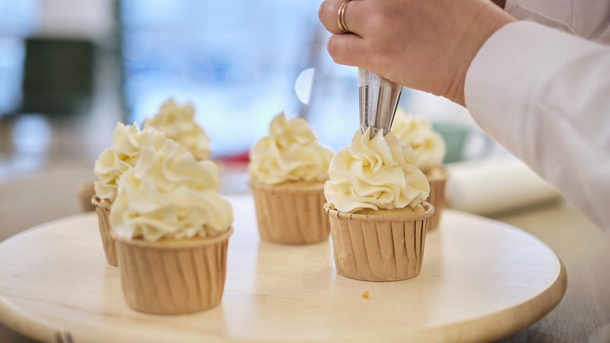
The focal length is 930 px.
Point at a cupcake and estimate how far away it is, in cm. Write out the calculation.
Position in the image: (171, 231)
Endpoints: (162, 134), (176, 312)
Size in pixels = √((176 − 162)² + (312 − 134)²) = 179 px
Real size ≈ 9.0 cm
Distance from the camera = focal length × real size ÷ size in pixels = 930 × 9.0 ÷ 179 = 46.8 cm
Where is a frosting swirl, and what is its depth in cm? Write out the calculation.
Position in the image: (170, 196)
Endpoints: (118, 193), (227, 201)
Size in pixels = √((227 − 118)² + (201 − 193)²) = 109 px
Real size ≈ 5.6 cm
Distance from the camera = focal length × real size ÷ size in pixels = 930 × 5.6 ÷ 109 = 47.8 cm
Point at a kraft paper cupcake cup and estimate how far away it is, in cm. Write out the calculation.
Position in the image: (173, 273)
Endpoints: (120, 277), (226, 270)
Size in pixels = √((226 − 120)² + (277 − 270)²) = 106 px
Real size ≈ 5.2 cm
Distance from the camera = focal length × real size ÷ size in pixels = 930 × 5.2 ÷ 106 = 45.6 cm
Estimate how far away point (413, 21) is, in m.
0.47
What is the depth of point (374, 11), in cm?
48.5
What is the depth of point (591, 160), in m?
0.41
